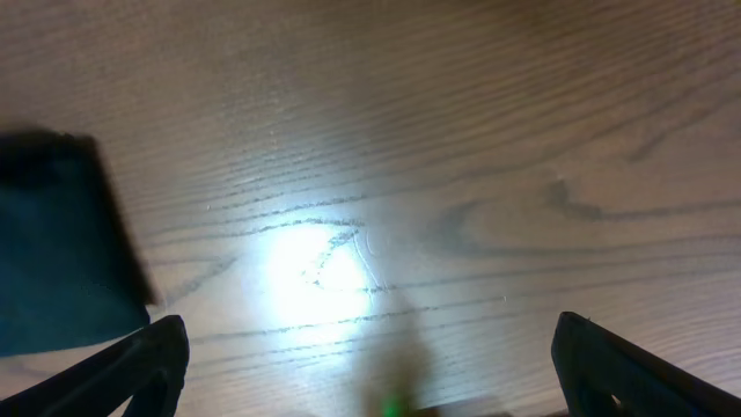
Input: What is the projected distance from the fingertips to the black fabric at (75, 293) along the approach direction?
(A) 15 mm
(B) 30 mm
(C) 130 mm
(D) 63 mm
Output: C
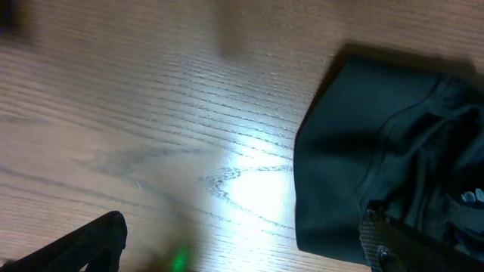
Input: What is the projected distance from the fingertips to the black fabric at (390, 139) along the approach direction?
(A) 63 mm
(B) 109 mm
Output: B
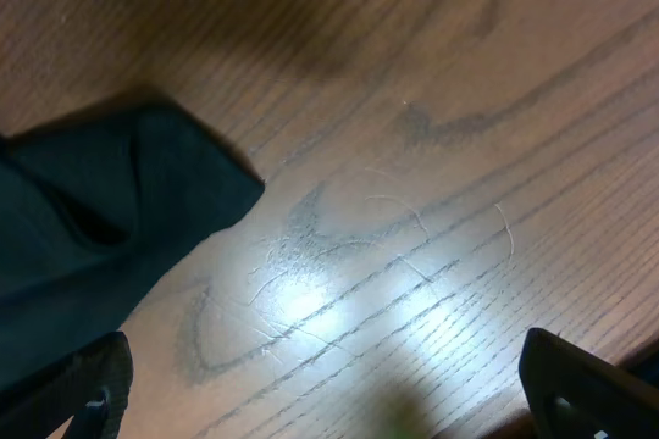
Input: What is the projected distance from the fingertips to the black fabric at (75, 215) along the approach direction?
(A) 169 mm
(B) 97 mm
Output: B
